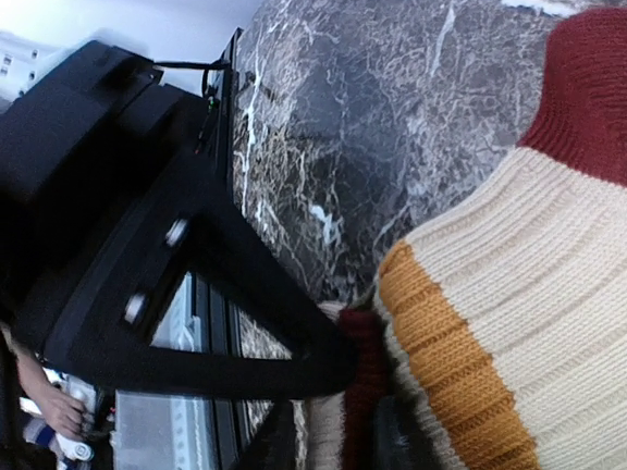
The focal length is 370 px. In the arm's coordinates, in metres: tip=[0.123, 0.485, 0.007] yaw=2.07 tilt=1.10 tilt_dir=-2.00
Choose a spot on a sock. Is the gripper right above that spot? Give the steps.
Sock: at (538, 307)
Going straight down, the gripper lands at: (339, 412)
Gap right in the picture ~ 0.056 m
Gap up in the picture ~ 0.023 m
Picture right, in the arm's axes = (cos(yaw), sin(yaw)) = (cos(2.07), sin(2.07)) = (-0.479, 0.878)
Picture up, in the arm's axes = (-sin(yaw), cos(yaw)) = (-0.878, -0.479)
Move = gap right * picture right + gap up * picture up = 0.056 * (-0.479, 0.878) + 0.023 * (-0.878, -0.479) = (-0.047, 0.038) m
New position = tip + move = (0.123, 0.485) + (-0.047, 0.038) = (0.076, 0.523) m
Length of the move = sqrt((-0.047)**2 + 0.038**2) = 0.060 m
Lined up (within 0.02 m)? 0.060 >= 0.02, so no
